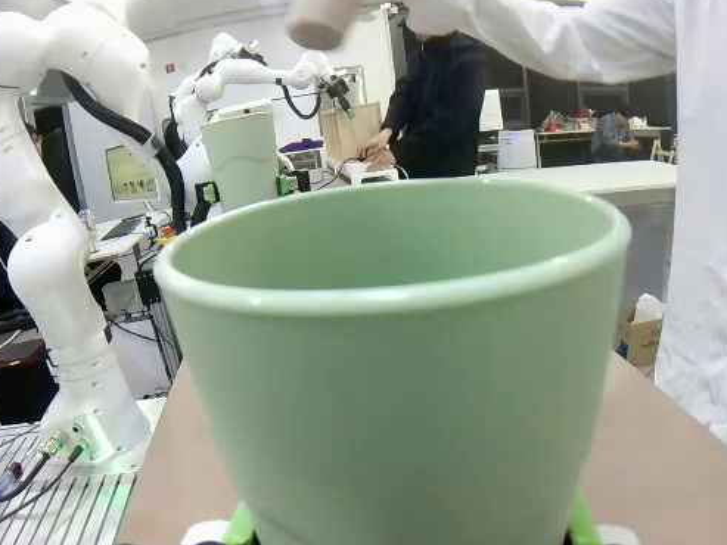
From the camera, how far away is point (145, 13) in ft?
15.164

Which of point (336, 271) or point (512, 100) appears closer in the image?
point (336, 271)

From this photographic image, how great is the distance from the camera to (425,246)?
0.120m

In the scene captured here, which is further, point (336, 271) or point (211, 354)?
point (336, 271)

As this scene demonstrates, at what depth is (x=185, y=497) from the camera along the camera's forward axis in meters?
0.480

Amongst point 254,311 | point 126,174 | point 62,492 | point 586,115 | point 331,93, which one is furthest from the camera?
point 586,115

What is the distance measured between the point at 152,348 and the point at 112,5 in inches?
137.36

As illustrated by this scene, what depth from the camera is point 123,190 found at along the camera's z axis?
10.614 ft

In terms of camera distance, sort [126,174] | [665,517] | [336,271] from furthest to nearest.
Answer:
1. [126,174]
2. [665,517]
3. [336,271]

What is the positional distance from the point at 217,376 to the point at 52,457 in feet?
2.832

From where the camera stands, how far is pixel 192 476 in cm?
51.3

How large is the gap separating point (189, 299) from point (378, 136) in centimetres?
235.7

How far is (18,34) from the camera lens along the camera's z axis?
1.902 ft

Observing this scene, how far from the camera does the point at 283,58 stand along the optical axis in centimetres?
569.3

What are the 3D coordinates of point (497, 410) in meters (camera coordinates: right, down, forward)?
(0.016, 0.016, 0.060)

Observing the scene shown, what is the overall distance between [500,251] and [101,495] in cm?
80.7

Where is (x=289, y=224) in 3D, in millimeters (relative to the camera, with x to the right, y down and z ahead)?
(-16, -10, 113)

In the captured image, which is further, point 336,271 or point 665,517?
point 665,517

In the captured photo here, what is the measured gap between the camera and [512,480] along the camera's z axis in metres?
0.066

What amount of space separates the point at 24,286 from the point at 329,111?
1.927 m

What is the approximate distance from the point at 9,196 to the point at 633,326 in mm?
2307

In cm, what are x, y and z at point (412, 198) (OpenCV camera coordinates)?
(1.1, -1.7, 11.9)

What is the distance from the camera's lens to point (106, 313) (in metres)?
2.484
